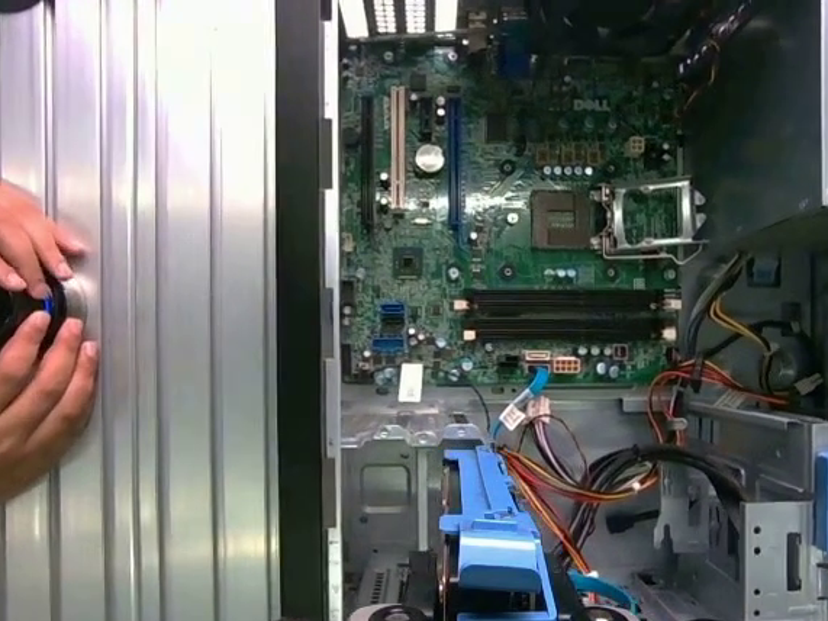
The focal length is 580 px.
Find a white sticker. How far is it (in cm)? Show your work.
Location: (412, 370)
Endpoints: (409, 403), (413, 362)
Apparent size = sqrt((413 - 409)**2 + (403 - 362)**2) = 41 px
Physical size ~ 2.6 cm
Distance = focal length * physical size / apparent size = 580 * 2.6 / 41 = 36.8 cm
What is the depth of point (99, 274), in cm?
41.5
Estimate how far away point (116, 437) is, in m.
0.419
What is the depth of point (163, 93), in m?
0.414
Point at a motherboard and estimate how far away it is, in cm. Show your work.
Location: (486, 160)
Endpoints: (511, 50), (511, 383)
Apparent size = 383 - 50 = 333 px
Physical size ~ 23.5 cm
Distance = focal length * physical size / apparent size = 580 * 23.5 / 333 = 40.9 cm
